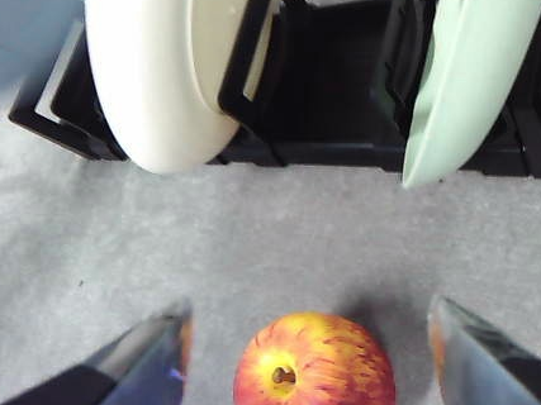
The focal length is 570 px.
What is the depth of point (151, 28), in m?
0.25
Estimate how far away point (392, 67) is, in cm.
28.6
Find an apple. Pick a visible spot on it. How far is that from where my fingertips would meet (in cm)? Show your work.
Where the fingertips would meet: pixel (313, 312), depth ≈ 13.4 cm
Apple: pixel (311, 387), depth ≈ 24.7 cm
Ahead = object depth - fingertip depth = 24.7 - 13.4 = 11.3 cm
Right of the fingertips ≈ -0.1 cm
Down from the fingertips ≈ 5.5 cm
Total distance = sqrt(ahead^2 + right^2 + down^2) = sqrt(11.3^2 + (-0.1)^2 + 5.5^2) = 12.6 cm
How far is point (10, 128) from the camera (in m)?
0.60
